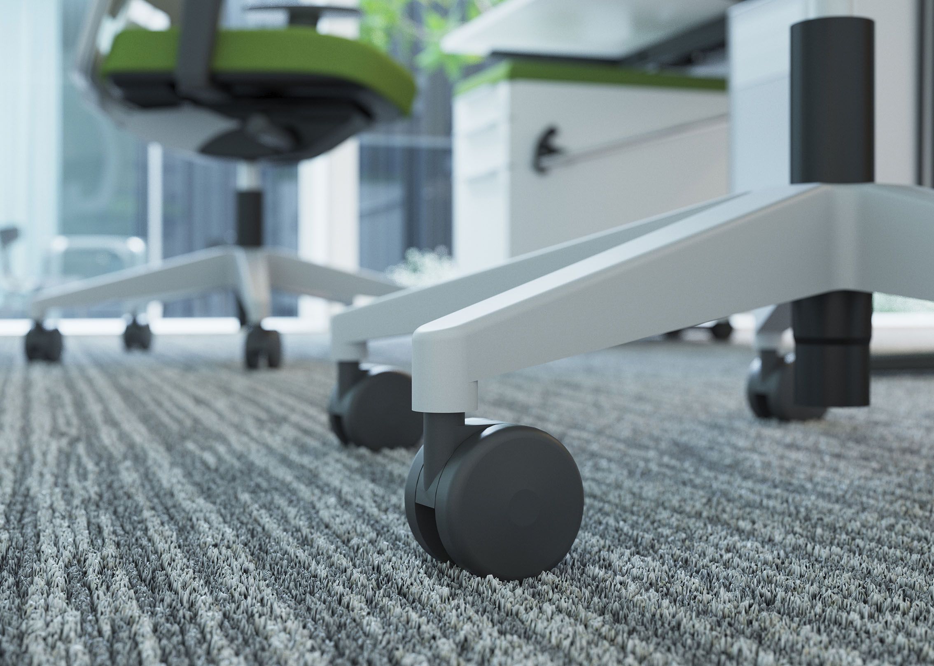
closest to cam between the white cabinet located at (598, 161) and the green seat cushion located at (272, 57)? green seat cushion
Compute the depth of the point at (834, 164) in camera coordinates. Report lengths in metres. 1.16
Work out how far the point at (537, 186) is from the camera's viewpoint. Report lengths in metres. 2.77
